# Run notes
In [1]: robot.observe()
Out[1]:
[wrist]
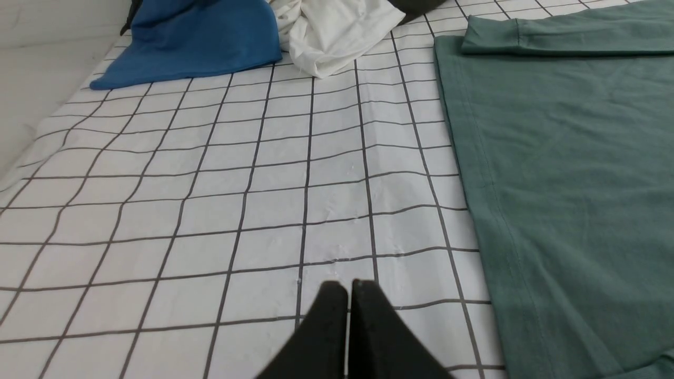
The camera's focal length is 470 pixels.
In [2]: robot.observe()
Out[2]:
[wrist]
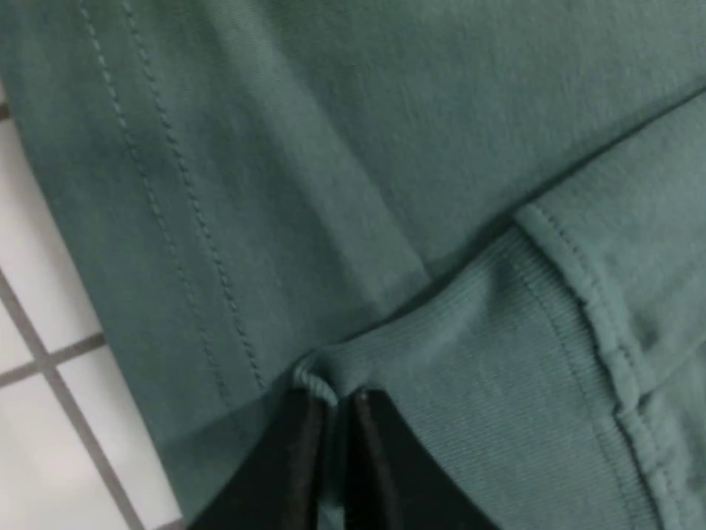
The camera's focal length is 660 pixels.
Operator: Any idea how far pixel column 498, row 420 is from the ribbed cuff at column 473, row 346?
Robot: About 15 mm
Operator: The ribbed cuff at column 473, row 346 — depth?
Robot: About 118 mm
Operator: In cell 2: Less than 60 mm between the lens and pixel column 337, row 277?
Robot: Nope
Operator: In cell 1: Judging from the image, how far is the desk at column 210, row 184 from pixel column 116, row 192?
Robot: About 79 mm
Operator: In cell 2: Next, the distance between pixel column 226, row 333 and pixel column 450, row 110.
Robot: About 53 mm
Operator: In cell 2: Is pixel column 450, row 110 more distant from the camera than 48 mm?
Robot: Yep
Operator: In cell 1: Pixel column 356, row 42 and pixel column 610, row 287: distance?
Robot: About 372 mm
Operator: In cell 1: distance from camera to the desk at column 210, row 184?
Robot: About 383 mm
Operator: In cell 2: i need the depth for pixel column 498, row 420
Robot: About 120 mm
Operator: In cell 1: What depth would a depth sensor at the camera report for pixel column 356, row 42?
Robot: About 534 mm
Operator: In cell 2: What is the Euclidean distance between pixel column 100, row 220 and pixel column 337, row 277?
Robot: About 40 mm
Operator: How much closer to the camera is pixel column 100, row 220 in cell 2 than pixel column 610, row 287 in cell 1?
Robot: 159 mm
